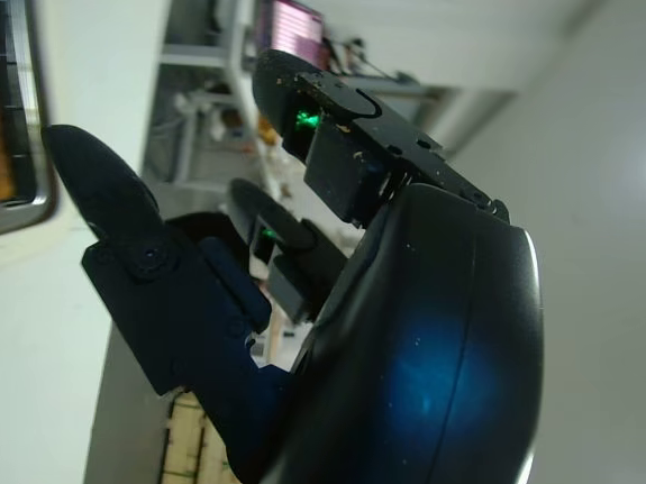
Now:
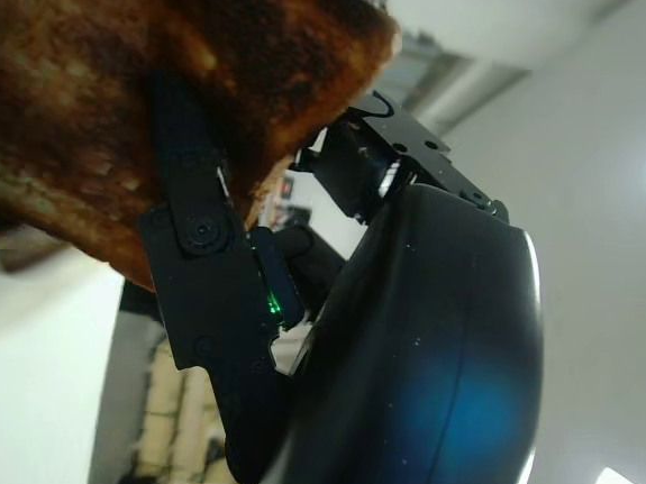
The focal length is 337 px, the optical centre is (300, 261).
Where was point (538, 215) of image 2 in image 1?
[548, 232]
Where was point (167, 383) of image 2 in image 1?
[185, 439]
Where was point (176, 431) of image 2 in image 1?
out of view
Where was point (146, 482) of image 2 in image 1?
out of view
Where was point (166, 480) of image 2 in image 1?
out of view
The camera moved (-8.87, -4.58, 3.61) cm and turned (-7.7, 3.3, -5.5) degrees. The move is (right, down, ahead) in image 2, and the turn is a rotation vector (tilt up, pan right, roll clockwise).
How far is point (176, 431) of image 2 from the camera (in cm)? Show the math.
In image 1: out of view, so can't triangulate
Depth by eye ≈ 298.7 cm
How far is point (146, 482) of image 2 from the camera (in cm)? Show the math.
In image 1: out of view, so can't triangulate
Depth by eye ≈ 291.8 cm
